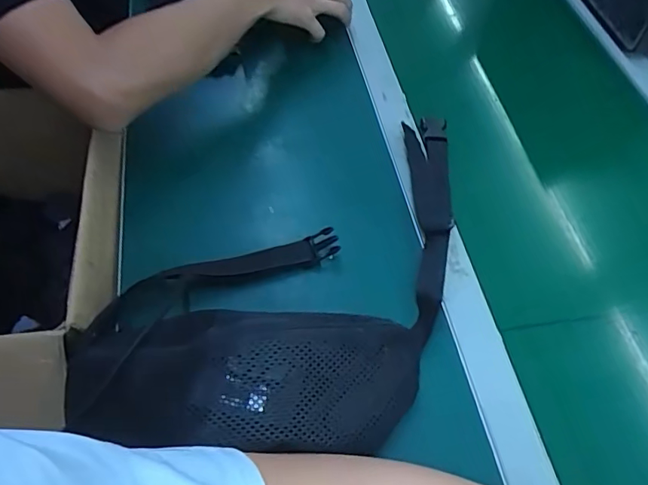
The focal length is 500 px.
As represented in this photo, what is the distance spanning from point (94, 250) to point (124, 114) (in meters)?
0.135

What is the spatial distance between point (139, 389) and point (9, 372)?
5.58 inches

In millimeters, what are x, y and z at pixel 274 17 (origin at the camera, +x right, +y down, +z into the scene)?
(-62, -284, 636)

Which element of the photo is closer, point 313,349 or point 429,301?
point 313,349

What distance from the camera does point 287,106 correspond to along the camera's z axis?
694mm

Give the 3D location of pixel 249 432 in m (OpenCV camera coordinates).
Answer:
(-0.050, 0.128, 0.338)

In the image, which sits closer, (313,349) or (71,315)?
(313,349)

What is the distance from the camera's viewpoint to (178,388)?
34.9 cm

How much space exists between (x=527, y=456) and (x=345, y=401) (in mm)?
203

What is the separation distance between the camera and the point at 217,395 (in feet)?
1.134

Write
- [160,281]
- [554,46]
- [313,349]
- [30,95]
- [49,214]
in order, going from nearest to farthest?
1. [313,349]
2. [160,281]
3. [30,95]
4. [49,214]
5. [554,46]

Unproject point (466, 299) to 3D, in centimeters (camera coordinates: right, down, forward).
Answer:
(13.7, 5.5, 48.4)

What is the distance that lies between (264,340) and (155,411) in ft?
0.288

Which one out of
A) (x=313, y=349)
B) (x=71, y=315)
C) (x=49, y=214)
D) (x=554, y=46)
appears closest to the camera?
(x=313, y=349)

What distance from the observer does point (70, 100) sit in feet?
1.596

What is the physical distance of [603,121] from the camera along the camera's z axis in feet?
4.768

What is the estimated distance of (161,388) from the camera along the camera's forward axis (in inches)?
13.74

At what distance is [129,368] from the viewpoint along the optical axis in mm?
361

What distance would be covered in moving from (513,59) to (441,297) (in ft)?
4.497

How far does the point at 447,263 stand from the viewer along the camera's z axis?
48.0cm

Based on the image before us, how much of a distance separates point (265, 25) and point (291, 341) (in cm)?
45.4

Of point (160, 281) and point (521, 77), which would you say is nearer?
point (160, 281)

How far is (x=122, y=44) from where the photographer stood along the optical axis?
19.44 inches
